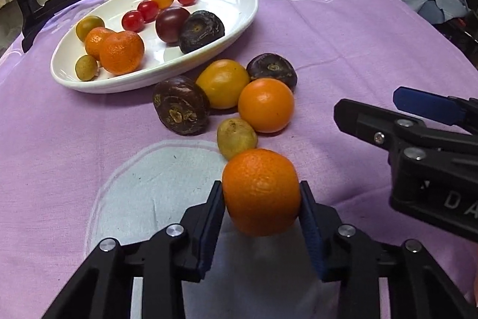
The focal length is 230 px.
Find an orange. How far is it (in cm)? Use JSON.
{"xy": [266, 105], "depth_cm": 14.4}
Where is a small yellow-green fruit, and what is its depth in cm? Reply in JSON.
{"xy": [236, 138], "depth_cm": 13.4}
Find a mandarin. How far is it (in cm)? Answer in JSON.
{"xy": [262, 192], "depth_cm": 9.8}
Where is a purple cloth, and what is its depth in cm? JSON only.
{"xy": [356, 35], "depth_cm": 24.7}
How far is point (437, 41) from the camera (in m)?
0.275
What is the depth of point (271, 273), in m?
0.110
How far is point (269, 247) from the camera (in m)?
0.119
